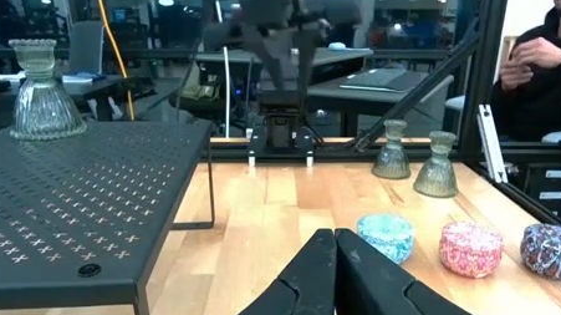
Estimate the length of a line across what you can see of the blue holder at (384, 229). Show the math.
Real size ≈ 6.3 cm
Opposite edges: (366, 216), (411, 249)
Size in the image = √((411 − 366)² + (249 − 216)²) = 56 px
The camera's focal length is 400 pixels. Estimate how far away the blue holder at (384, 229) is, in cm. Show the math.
Depth = focal length × real size ÷ size in the image = 400 × 6.3 ÷ 56 = 45.0 cm
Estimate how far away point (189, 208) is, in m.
0.568
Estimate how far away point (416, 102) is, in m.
0.731
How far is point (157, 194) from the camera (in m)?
0.269
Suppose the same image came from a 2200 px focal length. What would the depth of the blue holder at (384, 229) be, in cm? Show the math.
Depth = focal length × real size ÷ size in the image = 2200 × 6.3 ÷ 56 = 247.5 cm
